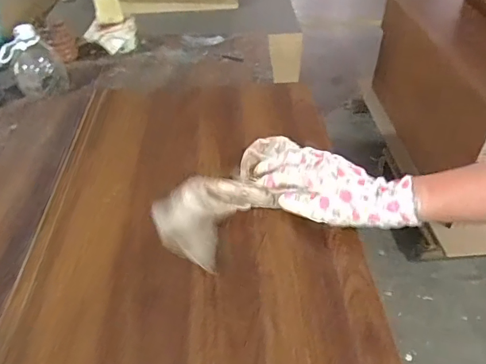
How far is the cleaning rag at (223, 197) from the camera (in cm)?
44.6
